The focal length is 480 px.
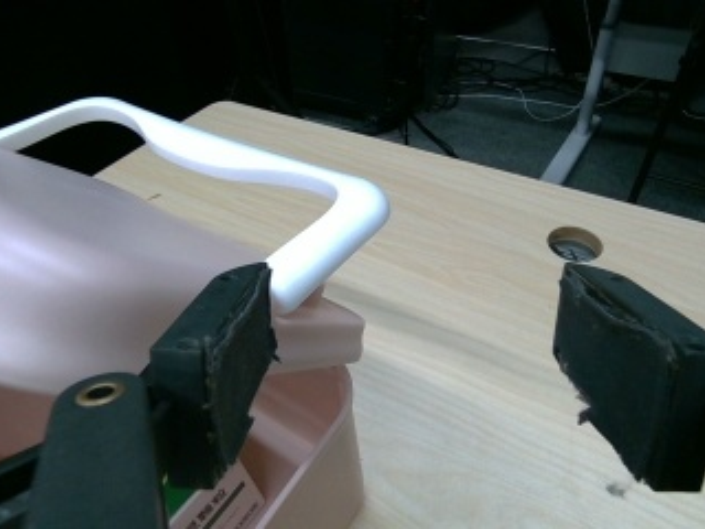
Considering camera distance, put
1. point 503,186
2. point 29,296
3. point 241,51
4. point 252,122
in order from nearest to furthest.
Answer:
point 29,296, point 503,186, point 252,122, point 241,51

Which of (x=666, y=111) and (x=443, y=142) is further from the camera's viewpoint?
(x=443, y=142)

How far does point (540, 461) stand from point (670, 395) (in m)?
0.28

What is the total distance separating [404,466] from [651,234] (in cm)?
32.2

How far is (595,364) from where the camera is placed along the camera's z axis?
8.2 centimetres

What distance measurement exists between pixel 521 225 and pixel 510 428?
0.707ft

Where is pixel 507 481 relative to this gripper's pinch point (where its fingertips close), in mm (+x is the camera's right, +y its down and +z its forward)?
(85, 132, 187)

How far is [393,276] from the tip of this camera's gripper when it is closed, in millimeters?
325

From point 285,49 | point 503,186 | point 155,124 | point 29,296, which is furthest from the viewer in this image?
point 285,49

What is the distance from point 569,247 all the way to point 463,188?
129mm

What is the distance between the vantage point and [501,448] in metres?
0.32

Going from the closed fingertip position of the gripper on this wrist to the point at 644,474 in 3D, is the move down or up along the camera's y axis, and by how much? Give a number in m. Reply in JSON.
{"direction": "down", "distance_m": 0.026}

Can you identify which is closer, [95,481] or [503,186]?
[95,481]

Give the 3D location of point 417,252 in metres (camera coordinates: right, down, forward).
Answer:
(0.062, -0.011, 0.455)

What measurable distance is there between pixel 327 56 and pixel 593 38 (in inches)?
36.35

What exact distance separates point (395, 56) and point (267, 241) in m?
1.38

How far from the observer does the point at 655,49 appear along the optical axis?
134.1cm

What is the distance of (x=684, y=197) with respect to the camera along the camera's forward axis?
4.504 feet

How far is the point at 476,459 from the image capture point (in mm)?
311

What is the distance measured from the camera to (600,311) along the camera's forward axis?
0.264ft

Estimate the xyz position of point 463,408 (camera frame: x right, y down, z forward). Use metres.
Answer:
(0.079, 0.103, 0.338)

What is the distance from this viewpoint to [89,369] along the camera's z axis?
4.05 inches

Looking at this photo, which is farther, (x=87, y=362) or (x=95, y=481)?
(x=87, y=362)

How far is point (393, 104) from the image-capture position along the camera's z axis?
172.9cm

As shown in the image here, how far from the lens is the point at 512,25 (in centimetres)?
196.8

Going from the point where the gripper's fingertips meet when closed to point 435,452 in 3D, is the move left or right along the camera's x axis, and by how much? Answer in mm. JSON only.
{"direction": "right", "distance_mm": 42}

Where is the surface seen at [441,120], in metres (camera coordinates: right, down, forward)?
(0.341, -0.550, 1.812)
